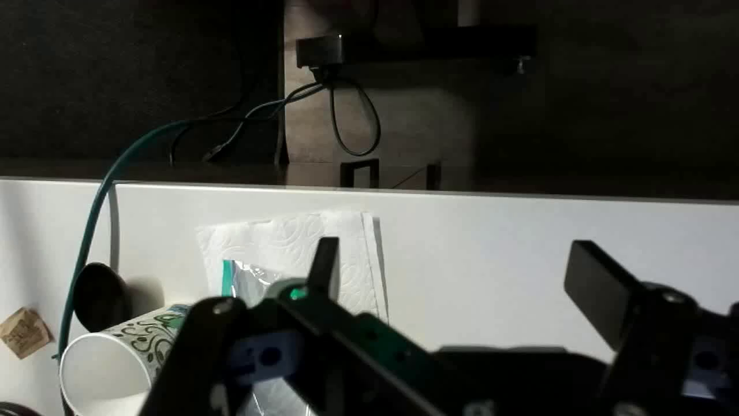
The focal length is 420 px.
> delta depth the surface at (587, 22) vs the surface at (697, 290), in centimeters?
79.1 centimeters
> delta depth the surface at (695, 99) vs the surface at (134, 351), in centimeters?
78.2 centimeters
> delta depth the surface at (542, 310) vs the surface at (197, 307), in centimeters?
28.2 centimeters
